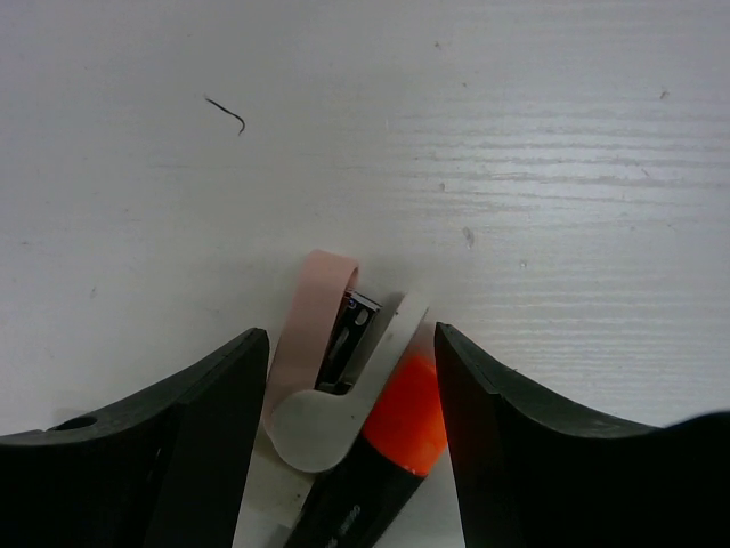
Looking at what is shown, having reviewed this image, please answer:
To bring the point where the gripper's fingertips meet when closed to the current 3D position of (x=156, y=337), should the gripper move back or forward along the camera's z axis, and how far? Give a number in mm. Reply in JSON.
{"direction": "forward", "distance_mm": 23}

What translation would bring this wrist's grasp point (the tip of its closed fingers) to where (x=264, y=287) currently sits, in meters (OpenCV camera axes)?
(-0.033, -0.016, 0.017)

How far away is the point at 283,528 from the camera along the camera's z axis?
17.2 centimetres

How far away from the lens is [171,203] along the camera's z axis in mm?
168

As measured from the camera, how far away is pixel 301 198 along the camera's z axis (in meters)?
0.16

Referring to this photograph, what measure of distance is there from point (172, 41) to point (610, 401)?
0.20 meters

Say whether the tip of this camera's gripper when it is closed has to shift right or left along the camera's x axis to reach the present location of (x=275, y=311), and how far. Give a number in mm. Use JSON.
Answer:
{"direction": "left", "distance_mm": 29}

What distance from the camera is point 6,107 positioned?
0.17 m

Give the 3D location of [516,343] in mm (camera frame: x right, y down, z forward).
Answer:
(52, 23, 157)

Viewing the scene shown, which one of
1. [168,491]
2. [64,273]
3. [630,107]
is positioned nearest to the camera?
[168,491]

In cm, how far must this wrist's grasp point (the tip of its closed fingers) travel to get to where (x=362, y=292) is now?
1.9

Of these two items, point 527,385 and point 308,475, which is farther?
point 308,475

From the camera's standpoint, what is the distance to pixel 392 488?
15.0cm

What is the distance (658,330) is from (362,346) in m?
0.10

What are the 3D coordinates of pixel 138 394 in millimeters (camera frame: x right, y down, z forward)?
(-47, 24, 92)

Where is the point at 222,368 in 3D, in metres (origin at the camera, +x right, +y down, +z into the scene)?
(-0.034, 0.021, 0.106)

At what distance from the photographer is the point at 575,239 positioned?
15.2 cm

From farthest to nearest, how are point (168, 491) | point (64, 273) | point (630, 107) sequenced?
point (64, 273), point (630, 107), point (168, 491)

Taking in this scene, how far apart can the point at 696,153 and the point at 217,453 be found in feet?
0.55

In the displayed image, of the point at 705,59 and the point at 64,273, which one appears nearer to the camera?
the point at 705,59

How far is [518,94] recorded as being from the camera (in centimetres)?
15.1

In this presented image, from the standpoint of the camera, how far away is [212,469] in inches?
3.77

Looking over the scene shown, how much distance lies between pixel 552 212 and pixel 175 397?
128 mm

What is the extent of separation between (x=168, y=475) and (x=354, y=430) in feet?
0.23

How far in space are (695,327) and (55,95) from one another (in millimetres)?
246

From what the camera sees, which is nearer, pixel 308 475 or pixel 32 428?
pixel 308 475

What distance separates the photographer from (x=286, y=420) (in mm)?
140
